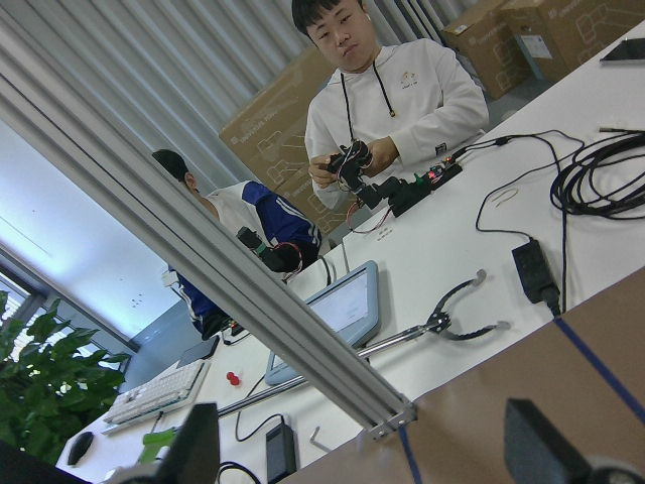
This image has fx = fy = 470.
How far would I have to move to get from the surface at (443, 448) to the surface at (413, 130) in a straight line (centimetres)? Roughly 98.3 cm in a straight line.
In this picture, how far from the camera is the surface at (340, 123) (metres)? Roughly 1.481 m.
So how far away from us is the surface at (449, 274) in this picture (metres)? Maybe 0.872 m.
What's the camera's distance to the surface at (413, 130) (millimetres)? It's roughly 1345 mm from the lens.
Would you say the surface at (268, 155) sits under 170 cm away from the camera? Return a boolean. False
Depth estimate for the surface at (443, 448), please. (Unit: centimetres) About 54.4 cm.
